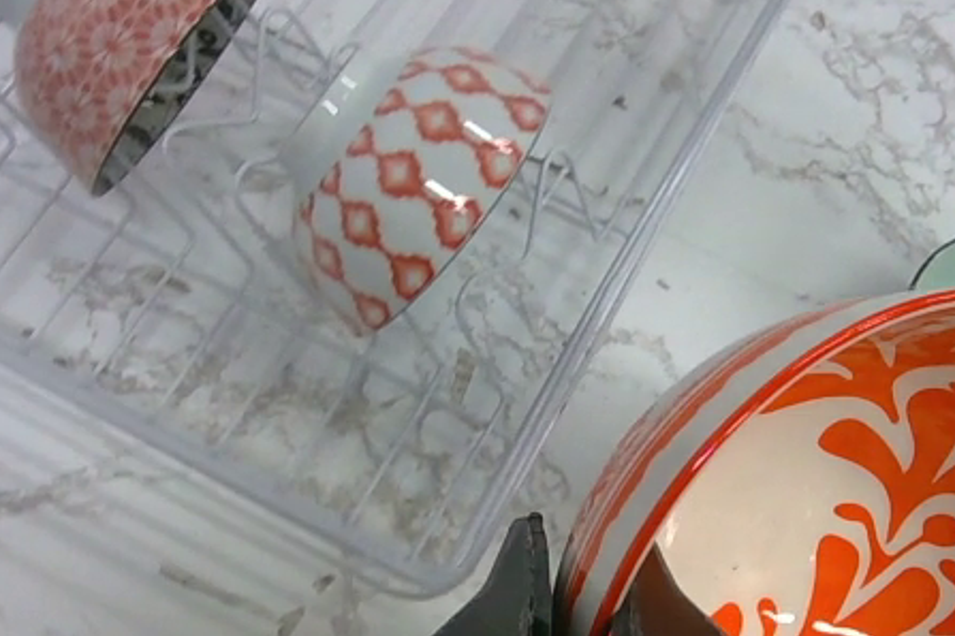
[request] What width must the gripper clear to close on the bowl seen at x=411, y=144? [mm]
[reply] 97
